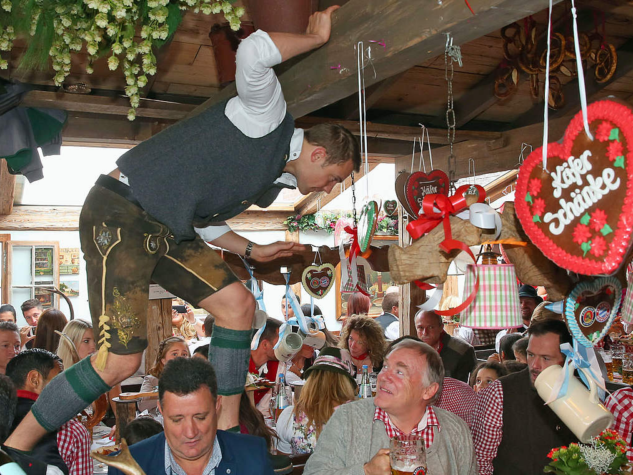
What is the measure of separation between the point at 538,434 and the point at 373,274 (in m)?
8.18

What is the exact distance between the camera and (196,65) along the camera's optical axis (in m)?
3.78

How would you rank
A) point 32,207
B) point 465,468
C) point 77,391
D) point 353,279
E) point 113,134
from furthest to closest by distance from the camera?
point 32,207 > point 113,134 > point 353,279 > point 465,468 > point 77,391

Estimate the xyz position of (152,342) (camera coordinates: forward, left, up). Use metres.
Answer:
(5.16, 1.29, -0.82)

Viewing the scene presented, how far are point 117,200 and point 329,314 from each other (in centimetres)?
909

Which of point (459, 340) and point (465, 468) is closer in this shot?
point (465, 468)

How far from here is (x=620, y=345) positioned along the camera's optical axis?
576 cm

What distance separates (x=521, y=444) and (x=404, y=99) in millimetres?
2776

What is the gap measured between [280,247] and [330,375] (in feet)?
2.87

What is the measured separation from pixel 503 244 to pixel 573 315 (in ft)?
1.09

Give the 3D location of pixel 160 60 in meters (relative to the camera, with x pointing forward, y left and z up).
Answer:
(3.67, 0.86, 0.98)

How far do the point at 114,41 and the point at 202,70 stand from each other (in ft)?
5.50

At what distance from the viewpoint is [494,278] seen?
1.95 metres

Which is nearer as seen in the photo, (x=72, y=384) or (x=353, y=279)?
(x=72, y=384)

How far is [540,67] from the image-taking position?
364 centimetres

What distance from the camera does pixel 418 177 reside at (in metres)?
3.48

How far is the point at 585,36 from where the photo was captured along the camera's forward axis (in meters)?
3.50

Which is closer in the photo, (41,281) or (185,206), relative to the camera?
(185,206)

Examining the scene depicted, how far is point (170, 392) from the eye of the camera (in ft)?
6.93

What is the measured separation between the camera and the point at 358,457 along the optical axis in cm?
232

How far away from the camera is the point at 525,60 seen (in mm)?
3718

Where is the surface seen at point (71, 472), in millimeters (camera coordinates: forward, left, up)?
(2750, 1017, -975)

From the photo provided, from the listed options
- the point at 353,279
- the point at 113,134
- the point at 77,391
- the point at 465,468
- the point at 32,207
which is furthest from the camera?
the point at 32,207
